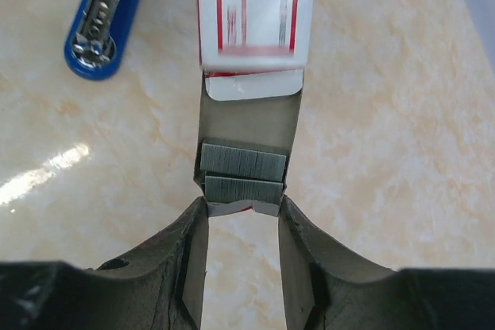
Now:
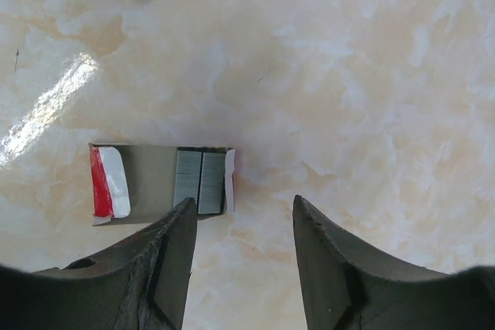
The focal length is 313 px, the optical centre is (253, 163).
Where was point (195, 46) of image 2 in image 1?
hidden
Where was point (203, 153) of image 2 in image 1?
moved
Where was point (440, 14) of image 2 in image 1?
[390, 184]
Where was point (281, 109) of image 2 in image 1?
hidden
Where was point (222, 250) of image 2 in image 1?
[245, 313]
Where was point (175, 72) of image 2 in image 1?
hidden
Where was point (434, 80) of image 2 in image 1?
[387, 222]
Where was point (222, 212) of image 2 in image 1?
moved
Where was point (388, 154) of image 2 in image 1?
hidden
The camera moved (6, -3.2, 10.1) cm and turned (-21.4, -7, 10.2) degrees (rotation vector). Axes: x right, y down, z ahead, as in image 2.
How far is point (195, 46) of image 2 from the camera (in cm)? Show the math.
Same point in image 1: hidden, so can't triangulate
Depth by eye ≈ 15.7 cm
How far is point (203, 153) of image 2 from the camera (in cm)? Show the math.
Same point in image 1: it moved, so can't triangulate
Depth by eye ≈ 16.2 cm
